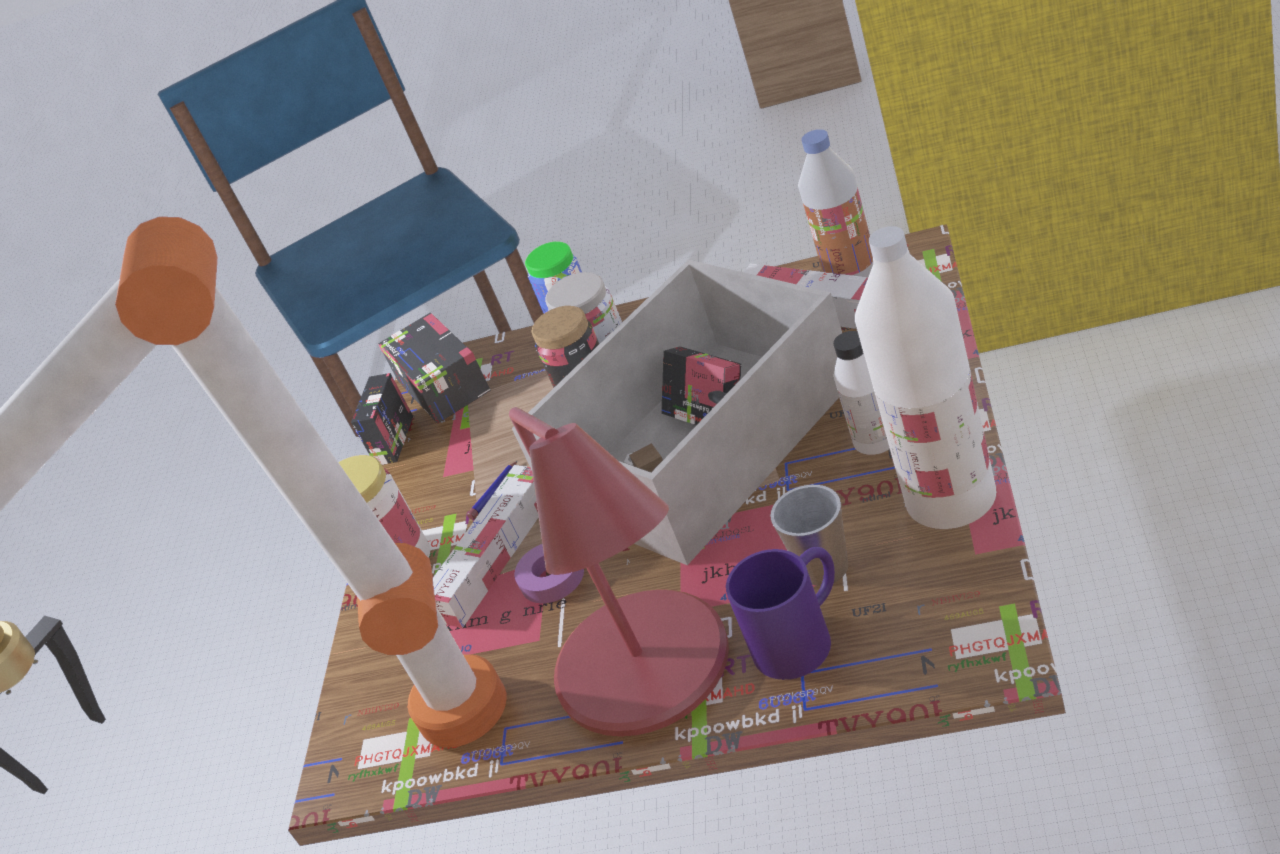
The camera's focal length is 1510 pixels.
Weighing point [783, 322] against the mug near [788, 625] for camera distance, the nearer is the mug near [788, 625].
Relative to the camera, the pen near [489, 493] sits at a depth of 1.7 meters.
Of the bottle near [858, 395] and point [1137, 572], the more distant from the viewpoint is point [1137, 572].
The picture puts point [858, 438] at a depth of 1.5 meters.
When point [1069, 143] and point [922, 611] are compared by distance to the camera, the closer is point [922, 611].
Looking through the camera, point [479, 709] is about 1.4 meters away.
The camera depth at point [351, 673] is 1.5 meters.
